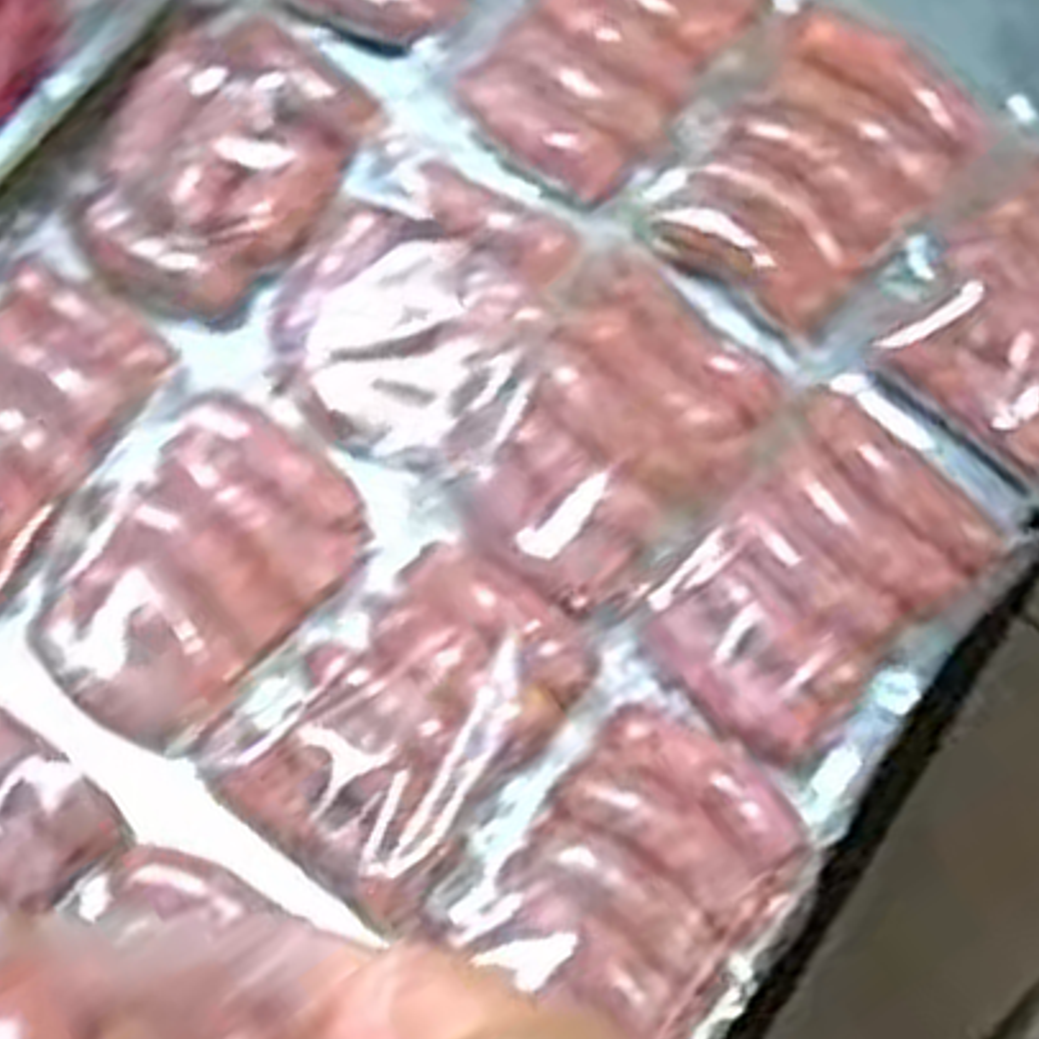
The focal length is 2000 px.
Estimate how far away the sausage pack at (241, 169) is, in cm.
80.9
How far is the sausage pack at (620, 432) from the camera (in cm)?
75.8
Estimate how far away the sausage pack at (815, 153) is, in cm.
80.9
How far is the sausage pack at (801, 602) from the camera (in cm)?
74.8
